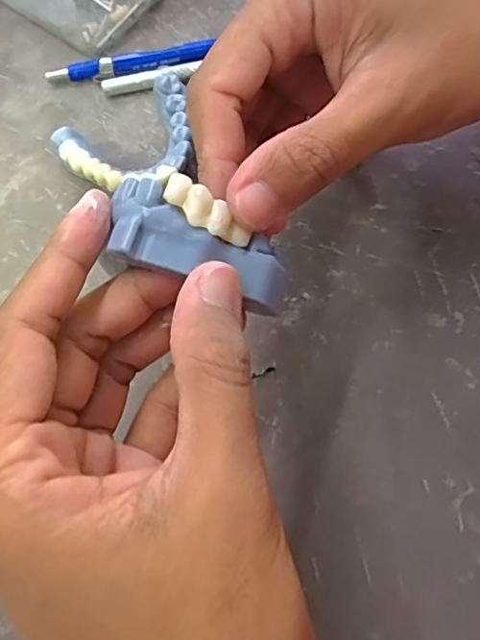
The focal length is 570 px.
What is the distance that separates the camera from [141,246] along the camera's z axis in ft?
0.513

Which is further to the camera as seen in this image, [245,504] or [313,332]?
[313,332]

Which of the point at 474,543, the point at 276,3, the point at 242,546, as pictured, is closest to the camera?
the point at 242,546

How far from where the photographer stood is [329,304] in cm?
23.1

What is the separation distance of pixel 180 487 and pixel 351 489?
9.5 cm

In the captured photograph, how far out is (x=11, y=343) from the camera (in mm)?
141

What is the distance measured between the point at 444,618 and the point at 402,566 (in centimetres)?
1.8

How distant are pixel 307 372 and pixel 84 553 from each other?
0.115 meters

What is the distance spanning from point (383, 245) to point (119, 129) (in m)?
0.131

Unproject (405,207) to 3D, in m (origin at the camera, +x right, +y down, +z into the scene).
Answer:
(0.070, -0.050, 0.242)

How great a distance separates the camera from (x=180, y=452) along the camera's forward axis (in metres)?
0.140

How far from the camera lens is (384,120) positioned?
154 mm

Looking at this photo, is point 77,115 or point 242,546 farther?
point 77,115

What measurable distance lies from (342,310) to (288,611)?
0.393ft

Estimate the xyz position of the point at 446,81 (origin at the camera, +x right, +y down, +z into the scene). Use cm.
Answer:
(5.8, -6.8, 15.3)

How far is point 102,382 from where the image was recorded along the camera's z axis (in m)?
0.176

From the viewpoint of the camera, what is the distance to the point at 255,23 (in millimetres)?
155

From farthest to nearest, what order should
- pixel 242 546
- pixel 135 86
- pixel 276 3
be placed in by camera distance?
pixel 135 86
pixel 276 3
pixel 242 546

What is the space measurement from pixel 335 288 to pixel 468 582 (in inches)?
4.12

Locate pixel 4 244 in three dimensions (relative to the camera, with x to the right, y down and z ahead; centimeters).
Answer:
(-10.2, -3.4, 23.9)

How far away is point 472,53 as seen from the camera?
0.153 m

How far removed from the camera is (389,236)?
0.239m
